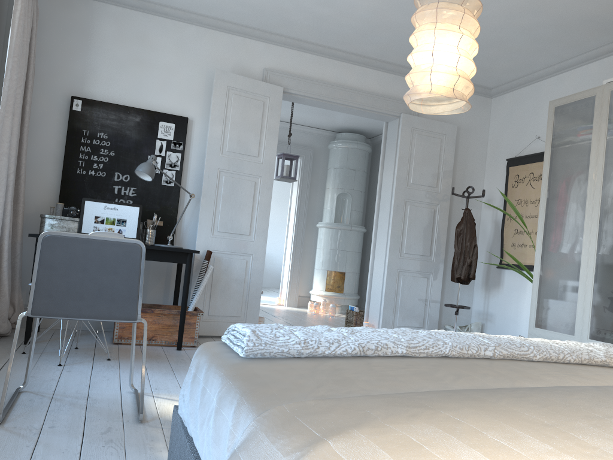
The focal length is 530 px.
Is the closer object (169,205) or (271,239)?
(169,205)

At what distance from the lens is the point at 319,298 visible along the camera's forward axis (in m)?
7.93

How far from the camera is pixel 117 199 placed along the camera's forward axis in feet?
14.7

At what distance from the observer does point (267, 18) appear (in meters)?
4.60

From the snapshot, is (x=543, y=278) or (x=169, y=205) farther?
(x=543, y=278)

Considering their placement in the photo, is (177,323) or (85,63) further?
(85,63)

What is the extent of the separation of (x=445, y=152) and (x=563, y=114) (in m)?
2.48

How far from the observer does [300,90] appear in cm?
505

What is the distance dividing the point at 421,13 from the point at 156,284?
3175 millimetres

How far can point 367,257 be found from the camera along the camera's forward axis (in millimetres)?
8455

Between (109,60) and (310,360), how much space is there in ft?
13.2

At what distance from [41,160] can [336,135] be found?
190 inches

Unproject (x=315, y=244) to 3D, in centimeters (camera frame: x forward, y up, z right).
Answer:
(840, -8, 14)

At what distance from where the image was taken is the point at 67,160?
434cm

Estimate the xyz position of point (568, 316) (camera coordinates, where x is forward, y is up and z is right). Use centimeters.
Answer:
(582, -84, 287)

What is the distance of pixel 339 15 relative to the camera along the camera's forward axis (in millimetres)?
4404

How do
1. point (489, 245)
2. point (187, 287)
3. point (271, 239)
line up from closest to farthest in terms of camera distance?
point (187, 287)
point (489, 245)
point (271, 239)

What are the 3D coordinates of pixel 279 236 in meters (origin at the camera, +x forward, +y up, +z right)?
(12.36, 0.08, -0.63)

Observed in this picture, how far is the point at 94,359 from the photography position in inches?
134

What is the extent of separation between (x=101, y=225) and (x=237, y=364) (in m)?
3.23

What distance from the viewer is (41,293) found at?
2.21 m

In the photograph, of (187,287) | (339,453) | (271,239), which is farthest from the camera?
(271,239)

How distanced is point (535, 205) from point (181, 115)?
3388mm
